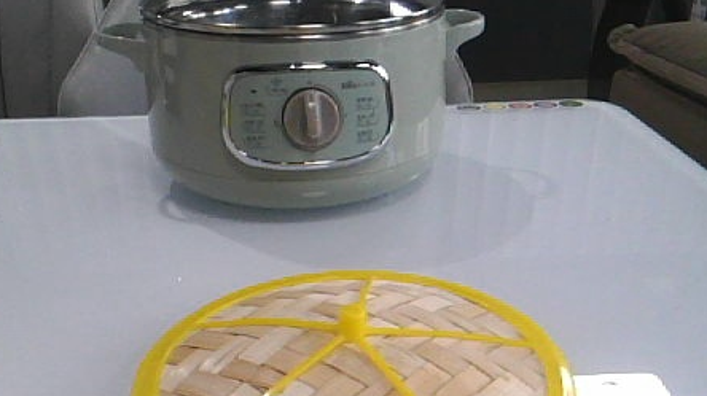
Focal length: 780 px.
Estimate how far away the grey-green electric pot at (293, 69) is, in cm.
58.6
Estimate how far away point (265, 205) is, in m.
0.591
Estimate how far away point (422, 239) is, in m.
0.575
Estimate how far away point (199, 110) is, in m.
0.566
